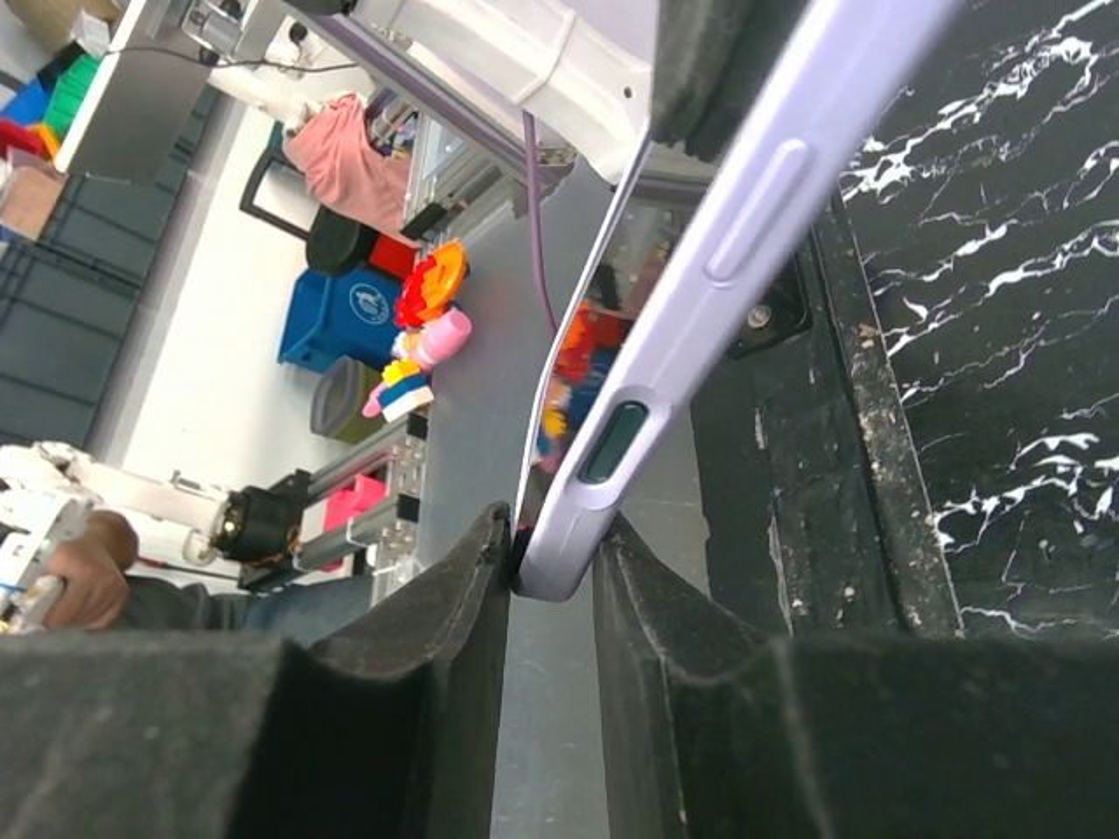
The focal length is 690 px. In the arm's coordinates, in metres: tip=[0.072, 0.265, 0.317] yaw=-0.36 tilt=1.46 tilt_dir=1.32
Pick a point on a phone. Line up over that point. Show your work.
Phone: at (848, 56)
Spot straight below the gripper: (997, 695)
Offset right in the image ≈ 0.092 m (measured parallel to the ground, though from here the point appears left of the landing spot)
Offset up in the image ≈ 0.002 m
Image right, in the arm's axes = (cos(yaw), sin(yaw)) = (cos(-0.36), sin(-0.36)) = (0.936, -0.352)
Image up, in the arm's axes = (-sin(yaw), cos(yaw)) = (0.352, 0.936)
Move = offset right × image right + offset up × image up = 0.092 × (0.936, -0.352) + 0.002 × (0.352, 0.936) = (0.087, -0.031) m
New position = tip + move = (0.072, 0.265) + (0.087, -0.031) = (0.159, 0.234) m
Distance to move = √(0.087² + (-0.031)²) = 0.092 m
Lined up before the move (within 0.02 m)? 0.092 ≥ 0.02, so no
